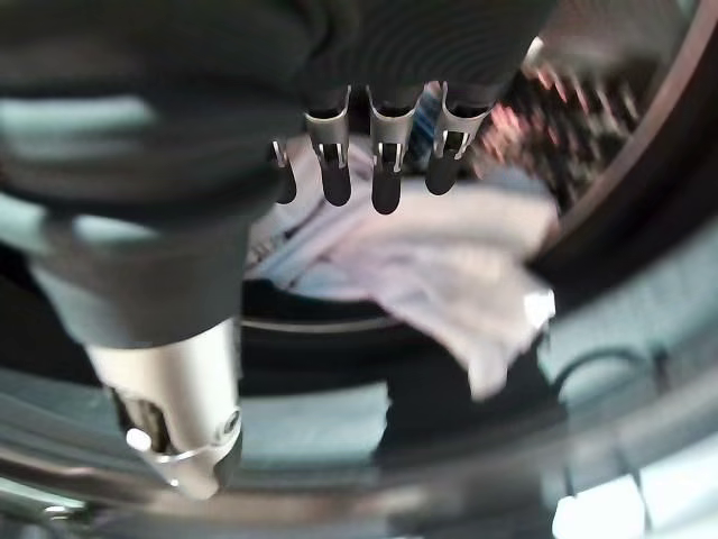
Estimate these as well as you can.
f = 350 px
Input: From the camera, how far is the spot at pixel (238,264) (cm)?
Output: 6.6 centimetres.
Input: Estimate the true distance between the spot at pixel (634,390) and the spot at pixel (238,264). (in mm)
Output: 197 millimetres.
